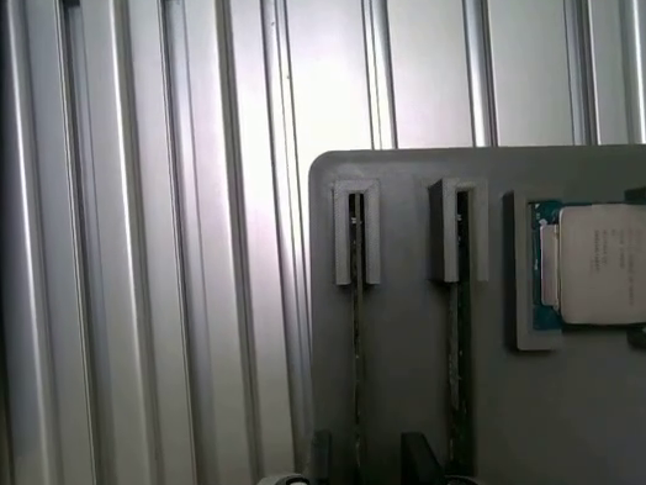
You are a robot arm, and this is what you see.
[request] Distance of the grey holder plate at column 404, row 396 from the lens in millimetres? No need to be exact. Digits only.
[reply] 180
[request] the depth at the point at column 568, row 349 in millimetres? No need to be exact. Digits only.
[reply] 179
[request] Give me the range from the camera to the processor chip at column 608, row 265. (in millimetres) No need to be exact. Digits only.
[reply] 168
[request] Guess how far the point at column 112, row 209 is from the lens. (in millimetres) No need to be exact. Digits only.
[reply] 196
